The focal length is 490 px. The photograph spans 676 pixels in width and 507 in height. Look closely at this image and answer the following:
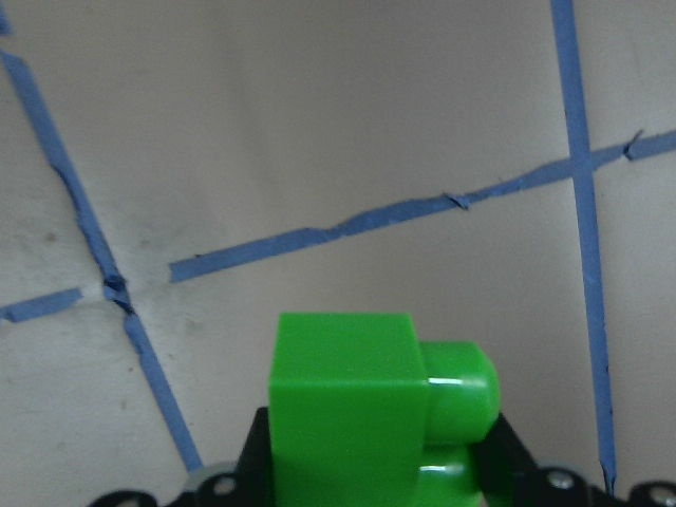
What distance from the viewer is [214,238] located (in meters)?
0.24

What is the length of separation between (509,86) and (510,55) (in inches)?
0.52

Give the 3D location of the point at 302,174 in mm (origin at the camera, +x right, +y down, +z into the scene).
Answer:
(-18, -37, 233)

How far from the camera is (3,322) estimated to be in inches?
9.74

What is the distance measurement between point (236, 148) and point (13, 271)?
0.415ft

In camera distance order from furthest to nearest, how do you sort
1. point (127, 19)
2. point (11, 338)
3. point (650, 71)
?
point (11, 338) → point (650, 71) → point (127, 19)

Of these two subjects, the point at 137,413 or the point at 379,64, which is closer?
the point at 379,64

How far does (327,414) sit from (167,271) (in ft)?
0.50

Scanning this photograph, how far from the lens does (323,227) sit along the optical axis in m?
0.24

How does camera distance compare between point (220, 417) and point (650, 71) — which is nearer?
point (650, 71)

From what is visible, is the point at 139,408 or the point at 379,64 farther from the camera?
the point at 139,408

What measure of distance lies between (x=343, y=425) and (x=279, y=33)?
0.17 metres

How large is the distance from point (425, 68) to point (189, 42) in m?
0.10

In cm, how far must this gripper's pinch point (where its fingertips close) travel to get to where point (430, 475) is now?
3.1

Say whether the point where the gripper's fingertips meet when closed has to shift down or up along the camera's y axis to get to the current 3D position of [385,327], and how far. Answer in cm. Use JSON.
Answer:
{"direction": "up", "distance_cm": 3.7}

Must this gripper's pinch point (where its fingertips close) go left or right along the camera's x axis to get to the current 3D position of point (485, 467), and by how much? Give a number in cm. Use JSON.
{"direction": "right", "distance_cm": 2.8}

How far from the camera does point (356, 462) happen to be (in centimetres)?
12.3

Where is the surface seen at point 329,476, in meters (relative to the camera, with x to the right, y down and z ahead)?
(-0.003, 0.057, 0.125)

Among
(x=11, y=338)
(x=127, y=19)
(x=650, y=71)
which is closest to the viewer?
(x=127, y=19)

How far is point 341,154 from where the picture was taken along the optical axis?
0.23 metres

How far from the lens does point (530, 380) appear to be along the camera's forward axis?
0.28 meters

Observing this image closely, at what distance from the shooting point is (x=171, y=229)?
0.779ft

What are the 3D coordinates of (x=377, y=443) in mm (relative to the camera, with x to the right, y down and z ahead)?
(9, 47, 121)

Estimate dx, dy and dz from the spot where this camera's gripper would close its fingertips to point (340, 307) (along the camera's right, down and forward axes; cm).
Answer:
(-1.2, -2.9, 9.6)

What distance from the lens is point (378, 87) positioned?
0.729 feet

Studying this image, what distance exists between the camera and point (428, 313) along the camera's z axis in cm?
26.0

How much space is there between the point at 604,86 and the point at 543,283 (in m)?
0.10
